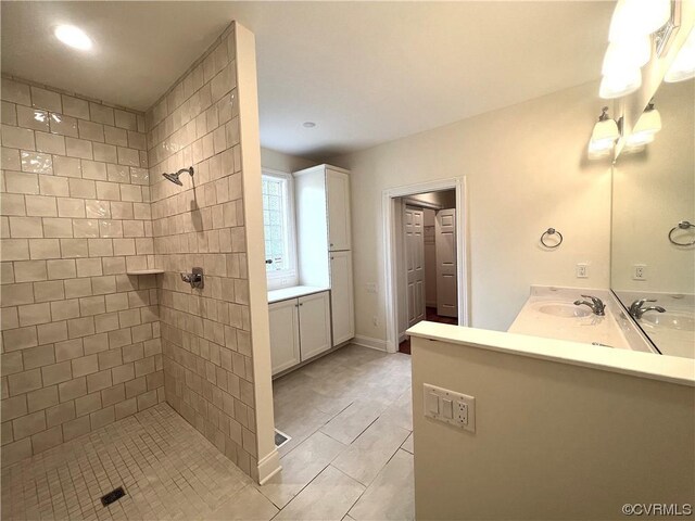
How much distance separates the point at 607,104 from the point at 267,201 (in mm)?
3264

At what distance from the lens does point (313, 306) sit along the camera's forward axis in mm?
3102

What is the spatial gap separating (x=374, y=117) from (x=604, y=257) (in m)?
2.24

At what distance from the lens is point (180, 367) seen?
215 centimetres

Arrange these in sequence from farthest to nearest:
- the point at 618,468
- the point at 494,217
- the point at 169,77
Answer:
the point at 494,217 → the point at 169,77 → the point at 618,468

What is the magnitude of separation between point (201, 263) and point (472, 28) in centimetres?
217

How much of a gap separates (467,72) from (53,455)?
3.87 m

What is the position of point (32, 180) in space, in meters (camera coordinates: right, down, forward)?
(-2.11, -0.53, 1.80)

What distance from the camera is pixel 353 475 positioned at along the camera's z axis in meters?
1.60

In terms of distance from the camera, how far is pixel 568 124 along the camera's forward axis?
2150 mm

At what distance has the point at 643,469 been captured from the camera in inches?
24.6

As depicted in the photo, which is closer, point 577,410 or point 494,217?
point 577,410

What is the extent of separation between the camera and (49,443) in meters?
1.87

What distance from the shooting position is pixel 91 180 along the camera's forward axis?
2.04 meters

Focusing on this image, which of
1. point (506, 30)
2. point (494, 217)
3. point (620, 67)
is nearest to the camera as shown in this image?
point (620, 67)

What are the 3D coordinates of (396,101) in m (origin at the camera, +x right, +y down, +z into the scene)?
(0.42, -1.35, 2.29)

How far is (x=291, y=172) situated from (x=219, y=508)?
327 centimetres

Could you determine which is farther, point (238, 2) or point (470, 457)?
point (238, 2)

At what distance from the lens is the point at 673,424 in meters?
0.59

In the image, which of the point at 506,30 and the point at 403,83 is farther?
the point at 403,83

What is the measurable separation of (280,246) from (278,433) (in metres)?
2.11

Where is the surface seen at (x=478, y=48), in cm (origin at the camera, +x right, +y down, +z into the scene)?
(81, -131, 167)

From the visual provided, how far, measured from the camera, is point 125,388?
7.21 ft
